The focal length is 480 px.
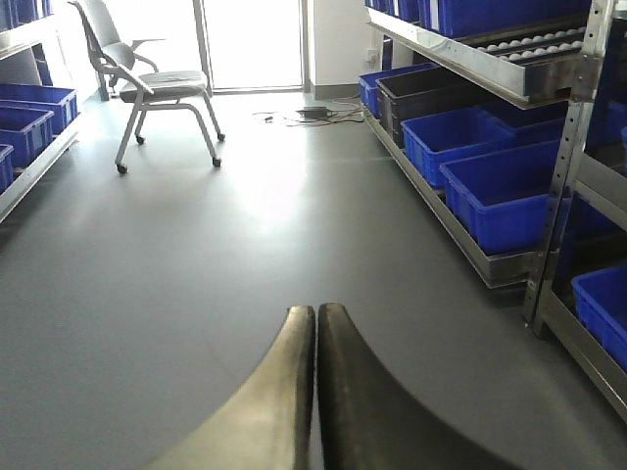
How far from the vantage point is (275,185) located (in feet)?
8.15

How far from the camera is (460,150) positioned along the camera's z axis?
1.77 m

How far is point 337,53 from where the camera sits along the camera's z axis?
151.41 inches

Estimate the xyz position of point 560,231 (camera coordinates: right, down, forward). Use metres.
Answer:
(0.657, 0.032, 1.293)

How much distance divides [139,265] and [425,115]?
1384mm

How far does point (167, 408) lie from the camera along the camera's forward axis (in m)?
1.28

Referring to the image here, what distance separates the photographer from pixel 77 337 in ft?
5.04

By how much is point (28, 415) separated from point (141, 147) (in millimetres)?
2020

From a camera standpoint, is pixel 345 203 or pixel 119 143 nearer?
pixel 345 203

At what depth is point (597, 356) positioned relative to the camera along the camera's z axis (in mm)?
1175

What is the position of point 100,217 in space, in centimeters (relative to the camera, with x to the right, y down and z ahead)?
(-97.2, -0.8, 223.7)

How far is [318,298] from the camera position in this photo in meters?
1.67

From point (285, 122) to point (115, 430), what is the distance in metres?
2.50

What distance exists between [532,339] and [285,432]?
1.57 meters

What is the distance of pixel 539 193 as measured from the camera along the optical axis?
172.5 cm

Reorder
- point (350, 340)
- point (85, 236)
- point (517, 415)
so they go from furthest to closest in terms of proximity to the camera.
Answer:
point (85, 236) > point (517, 415) > point (350, 340)

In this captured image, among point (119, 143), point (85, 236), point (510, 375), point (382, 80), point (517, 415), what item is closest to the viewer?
point (517, 415)

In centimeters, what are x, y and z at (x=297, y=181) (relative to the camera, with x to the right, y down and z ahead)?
(-8.0, -19.8, 252.3)

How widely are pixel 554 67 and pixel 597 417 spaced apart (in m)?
0.87

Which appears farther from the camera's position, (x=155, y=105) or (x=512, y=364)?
(x=155, y=105)

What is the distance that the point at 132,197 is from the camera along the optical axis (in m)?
2.42

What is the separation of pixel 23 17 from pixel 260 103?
1813mm

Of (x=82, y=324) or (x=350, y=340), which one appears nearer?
(x=350, y=340)
